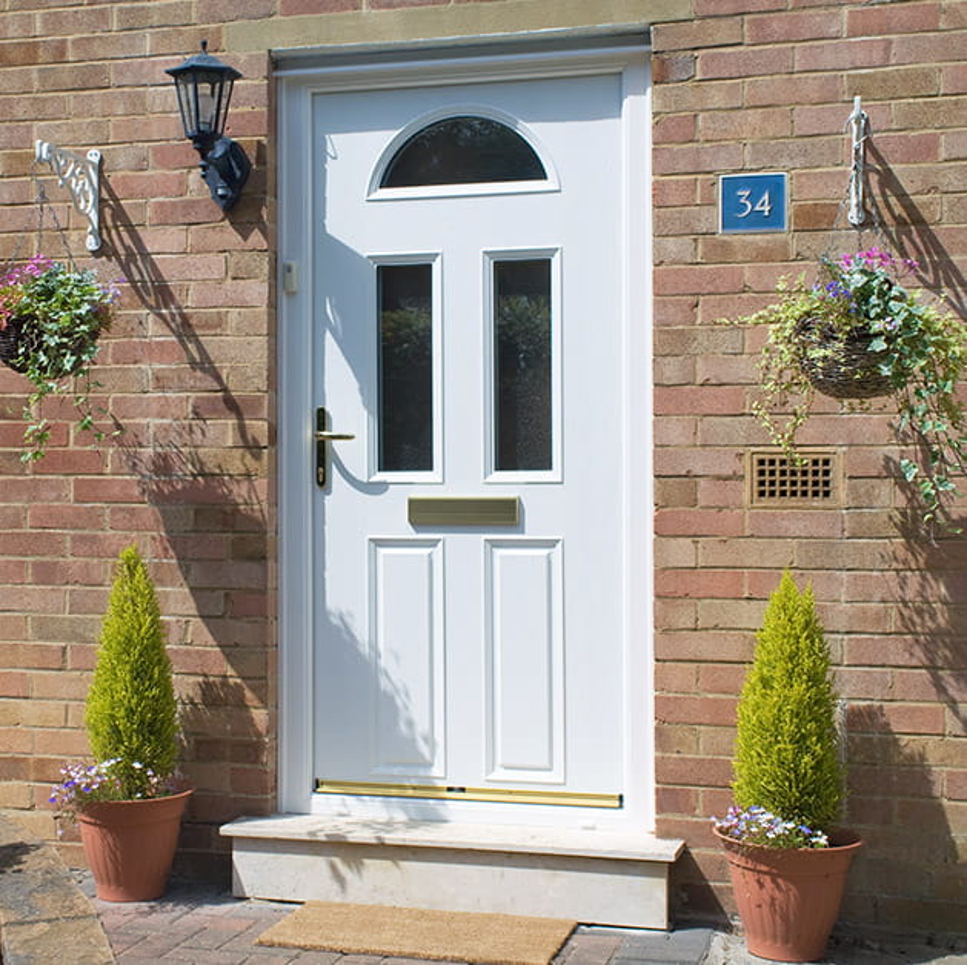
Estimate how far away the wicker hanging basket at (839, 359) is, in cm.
385.9
